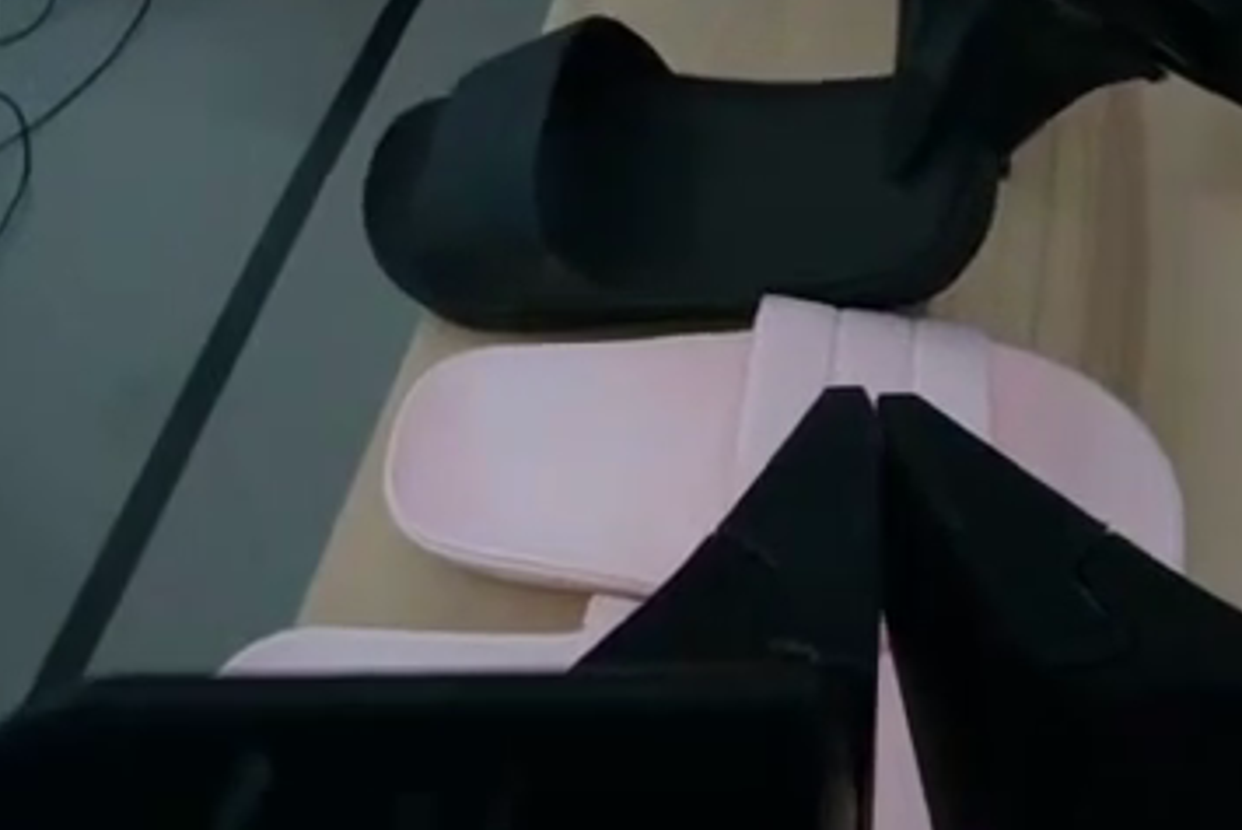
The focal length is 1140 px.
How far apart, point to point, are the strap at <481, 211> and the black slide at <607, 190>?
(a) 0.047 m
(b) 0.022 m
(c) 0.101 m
a
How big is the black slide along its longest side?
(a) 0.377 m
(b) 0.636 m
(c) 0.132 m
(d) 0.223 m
d
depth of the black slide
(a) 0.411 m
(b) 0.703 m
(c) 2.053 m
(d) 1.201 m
a
